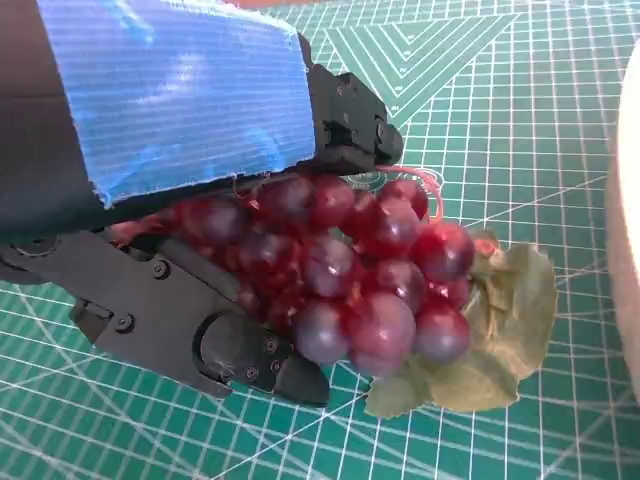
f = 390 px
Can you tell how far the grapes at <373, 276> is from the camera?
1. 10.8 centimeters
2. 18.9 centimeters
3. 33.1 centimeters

1.

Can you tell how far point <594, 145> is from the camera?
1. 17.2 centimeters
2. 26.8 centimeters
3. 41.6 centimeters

1.

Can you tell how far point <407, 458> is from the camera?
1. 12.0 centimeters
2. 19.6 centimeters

1.

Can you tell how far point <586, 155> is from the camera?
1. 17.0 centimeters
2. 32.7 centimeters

1.

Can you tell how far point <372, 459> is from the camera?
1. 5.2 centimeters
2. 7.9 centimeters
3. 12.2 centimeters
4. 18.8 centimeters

3.

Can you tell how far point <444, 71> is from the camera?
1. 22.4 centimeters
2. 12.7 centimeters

1.

